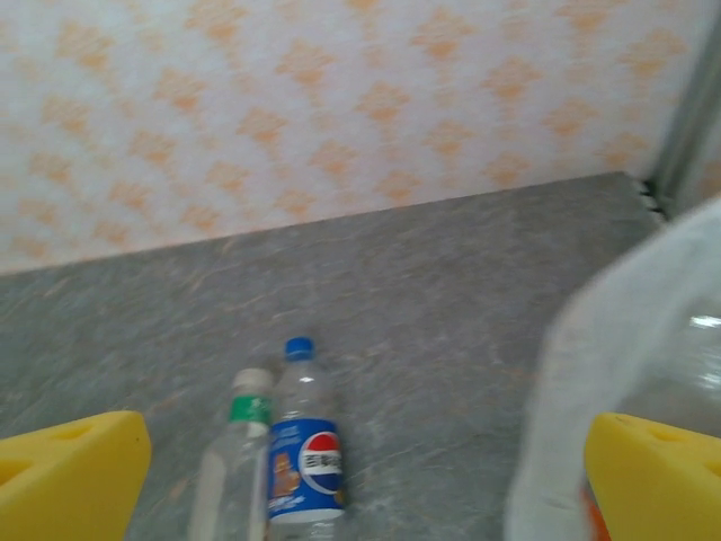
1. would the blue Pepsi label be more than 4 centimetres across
Yes.
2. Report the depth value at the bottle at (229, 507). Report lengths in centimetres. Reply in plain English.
The camera is 38.1 centimetres from the bottle at (229, 507).
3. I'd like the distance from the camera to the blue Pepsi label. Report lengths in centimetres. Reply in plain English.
About 37.6 centimetres from the camera.
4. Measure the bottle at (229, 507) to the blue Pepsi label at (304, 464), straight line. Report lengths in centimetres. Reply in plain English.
Straight line: 7.8 centimetres.
